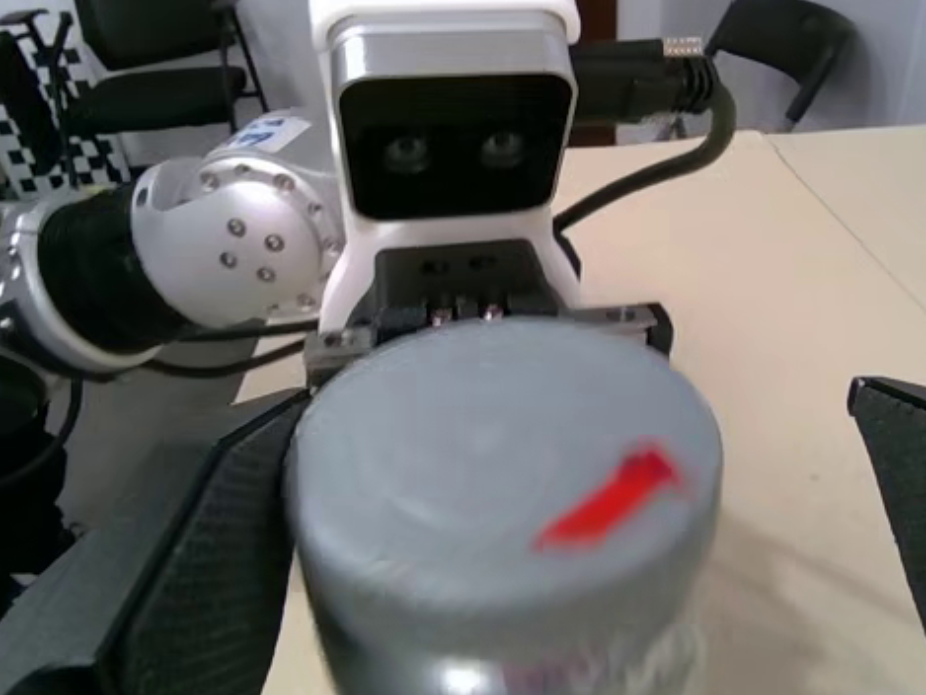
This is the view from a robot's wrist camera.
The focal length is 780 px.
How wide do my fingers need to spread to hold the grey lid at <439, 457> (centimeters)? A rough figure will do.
Approx. 5 cm.

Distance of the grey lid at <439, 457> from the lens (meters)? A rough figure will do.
Approx. 0.08 m.

